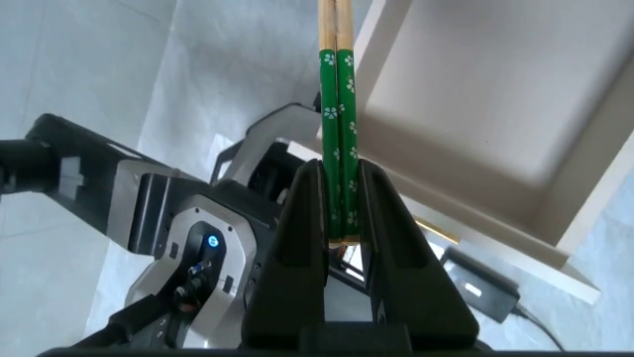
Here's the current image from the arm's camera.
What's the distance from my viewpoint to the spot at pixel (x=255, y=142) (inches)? ~31.0 in
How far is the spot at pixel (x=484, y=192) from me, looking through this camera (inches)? ~20.6 in
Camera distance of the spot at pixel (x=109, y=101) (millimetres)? ~1079 mm
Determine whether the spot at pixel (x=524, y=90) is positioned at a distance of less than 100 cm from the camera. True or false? true
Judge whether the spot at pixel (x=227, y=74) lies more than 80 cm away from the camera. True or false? true
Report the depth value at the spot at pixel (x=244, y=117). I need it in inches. ~43.4 in
